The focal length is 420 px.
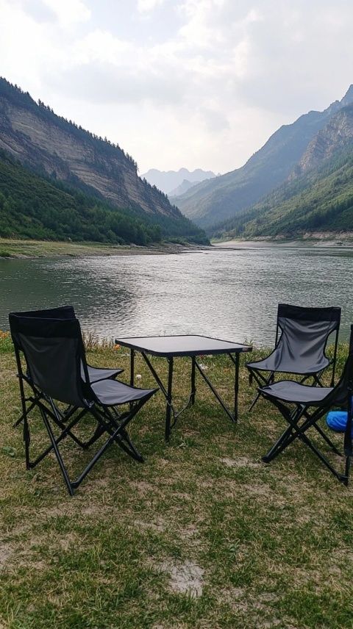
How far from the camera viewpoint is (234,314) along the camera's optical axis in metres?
22.6

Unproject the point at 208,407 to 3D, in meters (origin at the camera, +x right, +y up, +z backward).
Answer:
(0.48, -1.38, -6.28)

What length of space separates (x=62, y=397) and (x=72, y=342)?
0.59m

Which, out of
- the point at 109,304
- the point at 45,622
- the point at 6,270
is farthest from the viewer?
the point at 6,270

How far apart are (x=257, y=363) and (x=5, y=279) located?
1259 inches

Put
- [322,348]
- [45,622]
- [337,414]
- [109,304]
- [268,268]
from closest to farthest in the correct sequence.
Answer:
1. [45,622]
2. [337,414]
3. [322,348]
4. [109,304]
5. [268,268]

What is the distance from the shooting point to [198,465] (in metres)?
4.49

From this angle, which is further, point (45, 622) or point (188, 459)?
point (188, 459)

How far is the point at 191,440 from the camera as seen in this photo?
5113 mm

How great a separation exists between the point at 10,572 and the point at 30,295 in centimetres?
2551

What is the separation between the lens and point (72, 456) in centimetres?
468

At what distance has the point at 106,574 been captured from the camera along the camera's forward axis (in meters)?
2.84

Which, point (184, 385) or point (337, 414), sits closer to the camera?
point (337, 414)

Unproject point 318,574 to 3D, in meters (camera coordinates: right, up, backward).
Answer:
(0.98, -1.79, -2.90)

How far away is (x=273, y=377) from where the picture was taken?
22.2ft

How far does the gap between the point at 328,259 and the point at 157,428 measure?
222 feet

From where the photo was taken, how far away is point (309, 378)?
26.8 ft

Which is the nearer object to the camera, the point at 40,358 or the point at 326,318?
the point at 40,358

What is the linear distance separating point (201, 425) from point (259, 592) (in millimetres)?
2946

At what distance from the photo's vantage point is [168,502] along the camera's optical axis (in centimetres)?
377

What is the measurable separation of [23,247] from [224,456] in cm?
6803

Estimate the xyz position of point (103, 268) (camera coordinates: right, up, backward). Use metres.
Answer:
(-8.45, 5.30, -48.78)

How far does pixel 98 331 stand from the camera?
17922mm
